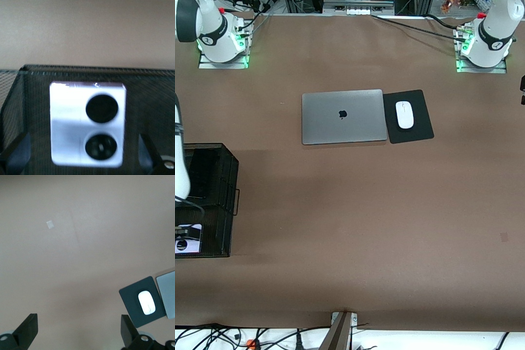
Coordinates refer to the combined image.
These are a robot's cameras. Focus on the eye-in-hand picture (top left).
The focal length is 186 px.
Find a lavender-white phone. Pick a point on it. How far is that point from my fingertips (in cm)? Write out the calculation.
Where the fingertips would meet: at (86, 138), depth: about 16.4 cm
Lavender-white phone: at (88, 124), depth: about 23.7 cm
Ahead = object depth - fingertip depth = 23.7 - 16.4 = 7.3 cm
Right of the fingertips: about -0.2 cm
Down from the fingertips: about 0.8 cm
Distance = sqrt(ahead^2 + right^2 + down^2) = sqrt(7.3^2 + (-0.2)^2 + 0.8^2) = 7.3 cm
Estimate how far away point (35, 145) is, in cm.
27.6
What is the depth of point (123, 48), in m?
0.256
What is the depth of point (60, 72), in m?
0.259
